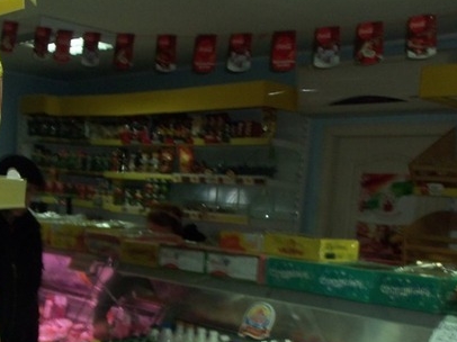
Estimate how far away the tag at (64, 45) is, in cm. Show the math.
Edges: (64, 29), (61, 62)
Physical size ≈ 15.2 cm
Size in the image = √((64 - 61)² + (62 - 29)²) = 33 px
Focal length ≈ 750 px
Distance = focal length × physical size / size in the image = 750 × 15.2 / 33 = 345.5 cm
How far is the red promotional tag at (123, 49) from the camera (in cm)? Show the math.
Edges: (125, 33), (121, 69)
Physical size ≈ 16.3 cm
Size in the image = √((125 - 121)² + (69 - 33)²) = 36 px
Distance = focal length × physical size / size in the image = 750 × 16.3 / 36 = 339.6 cm
